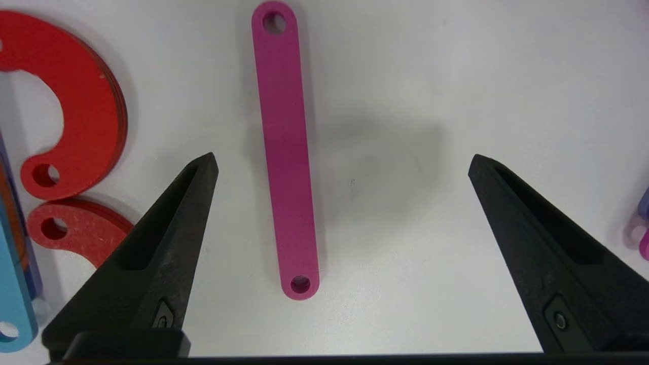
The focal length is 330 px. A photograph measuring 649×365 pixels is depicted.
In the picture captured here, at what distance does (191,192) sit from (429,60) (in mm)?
114

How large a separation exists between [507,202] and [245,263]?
11.2cm

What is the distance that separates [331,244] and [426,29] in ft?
0.35

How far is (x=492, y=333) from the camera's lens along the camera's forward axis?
0.18 metres

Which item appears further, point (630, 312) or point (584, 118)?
point (584, 118)

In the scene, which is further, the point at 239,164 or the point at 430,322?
the point at 430,322

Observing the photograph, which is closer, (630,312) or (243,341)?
(630,312)

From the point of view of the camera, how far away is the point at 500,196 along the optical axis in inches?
3.89

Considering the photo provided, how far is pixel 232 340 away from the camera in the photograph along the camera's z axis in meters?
0.16

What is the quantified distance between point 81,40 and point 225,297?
0.12 m

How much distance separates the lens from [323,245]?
6.14 inches

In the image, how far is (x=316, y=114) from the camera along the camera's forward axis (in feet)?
0.47

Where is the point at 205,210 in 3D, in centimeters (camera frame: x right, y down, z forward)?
(-3.9, 1.0, 11.0)

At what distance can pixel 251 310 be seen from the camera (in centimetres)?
15.8

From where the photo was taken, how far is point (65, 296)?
5.73 inches

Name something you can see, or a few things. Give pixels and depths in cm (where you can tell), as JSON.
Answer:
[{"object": "blue bar", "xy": [13, 284]}, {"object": "pink bar", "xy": [285, 152], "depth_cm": 14.1}]

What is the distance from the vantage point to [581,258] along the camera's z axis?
7.8cm

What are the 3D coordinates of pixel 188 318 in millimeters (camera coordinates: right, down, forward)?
(-63, 66, 155)
